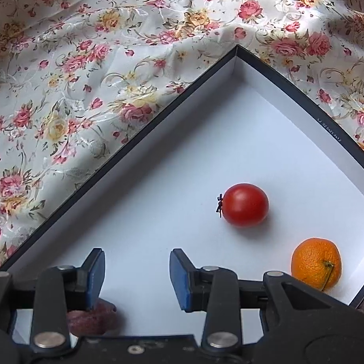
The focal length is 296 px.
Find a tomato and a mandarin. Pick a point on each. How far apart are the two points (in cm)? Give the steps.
Tomato: pixel (245, 205), depth ≈ 20.4 cm
Mandarin: pixel (315, 262), depth ≈ 18.1 cm
Gap in the image plane ≈ 6.7 cm
Depth gap = 20.4 - 18.1 = 2.3 cm
Distance = √(gap in the image plane² + depth gap²) = √(6.7² + 2.3²) = 7.1 cm
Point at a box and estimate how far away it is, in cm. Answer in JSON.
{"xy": [335, 126], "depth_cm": 19.3}
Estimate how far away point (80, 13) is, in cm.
32.9
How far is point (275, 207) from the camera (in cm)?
22.4
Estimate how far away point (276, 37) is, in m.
0.228
